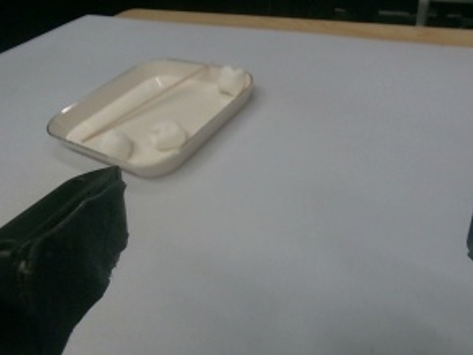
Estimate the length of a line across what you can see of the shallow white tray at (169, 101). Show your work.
Actual span ≈ 15.3 cm
Opposite edges: (89, 156), (235, 69)
Apparent span = √((235 - 89)² + (156 - 69)²) = 170 px
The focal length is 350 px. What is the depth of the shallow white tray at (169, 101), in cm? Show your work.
Distance = focal length × actual span / apparent span = 350 × 15.3 / 170 = 31.5 cm
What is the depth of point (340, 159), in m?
0.25
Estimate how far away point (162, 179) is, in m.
0.26
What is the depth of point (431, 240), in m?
0.19
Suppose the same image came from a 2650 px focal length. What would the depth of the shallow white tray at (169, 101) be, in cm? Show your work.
Distance = focal length × actual span / apparent span = 2650 × 15.3 / 170 = 238.5 cm
